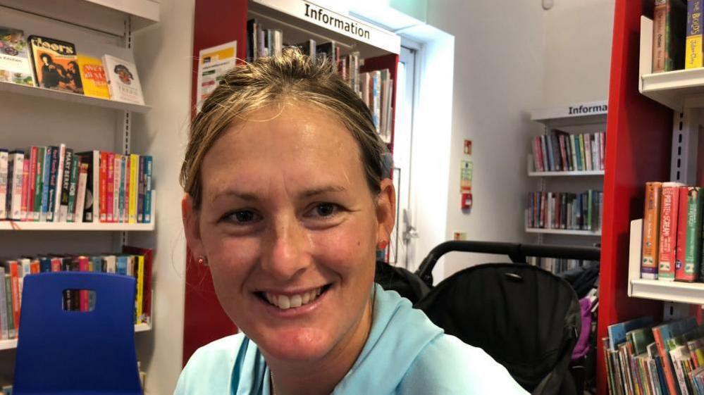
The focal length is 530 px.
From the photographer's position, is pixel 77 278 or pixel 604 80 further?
pixel 604 80

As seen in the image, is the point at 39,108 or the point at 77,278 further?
the point at 39,108

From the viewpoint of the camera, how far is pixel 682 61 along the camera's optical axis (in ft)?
4.88

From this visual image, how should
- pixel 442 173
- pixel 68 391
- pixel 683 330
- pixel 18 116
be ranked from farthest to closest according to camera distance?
pixel 442 173 > pixel 18 116 > pixel 68 391 > pixel 683 330

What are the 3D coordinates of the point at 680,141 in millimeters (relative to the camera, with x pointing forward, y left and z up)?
(1676, -1037, 176)

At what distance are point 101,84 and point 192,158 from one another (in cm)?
175

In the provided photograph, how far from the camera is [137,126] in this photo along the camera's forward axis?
2.62 metres

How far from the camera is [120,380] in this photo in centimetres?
198

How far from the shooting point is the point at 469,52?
12.8ft

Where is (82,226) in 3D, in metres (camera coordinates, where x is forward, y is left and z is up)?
(2.20, 1.12, -0.12)

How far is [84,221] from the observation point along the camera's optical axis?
2.24 m

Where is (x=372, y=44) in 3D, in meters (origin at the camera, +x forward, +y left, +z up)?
(2.50, -0.10, 0.72)

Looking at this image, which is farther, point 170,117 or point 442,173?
point 442,173

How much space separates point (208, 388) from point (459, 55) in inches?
130

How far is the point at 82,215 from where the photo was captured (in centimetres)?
224

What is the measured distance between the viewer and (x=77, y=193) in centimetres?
221

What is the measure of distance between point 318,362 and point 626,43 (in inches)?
49.5

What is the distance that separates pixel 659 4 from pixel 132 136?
2.29 m

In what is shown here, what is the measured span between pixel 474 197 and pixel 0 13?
310 centimetres

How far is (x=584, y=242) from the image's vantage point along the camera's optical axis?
425 centimetres

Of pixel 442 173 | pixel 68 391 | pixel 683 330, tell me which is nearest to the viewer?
pixel 683 330

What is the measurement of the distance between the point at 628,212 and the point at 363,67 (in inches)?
63.4

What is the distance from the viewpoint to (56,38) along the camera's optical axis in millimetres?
2291
